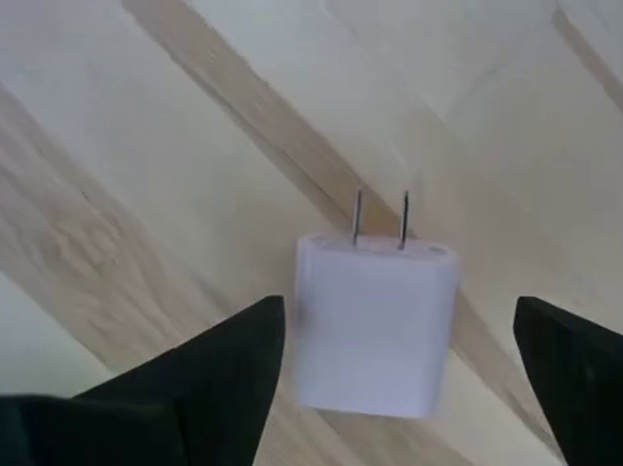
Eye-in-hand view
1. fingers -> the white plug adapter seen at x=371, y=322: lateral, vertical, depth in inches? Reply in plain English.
The three-part move needed to put the fingertips on the white plug adapter seen at x=371, y=322 is 0.3 inches left, 0.2 inches down and 0.2 inches forward.
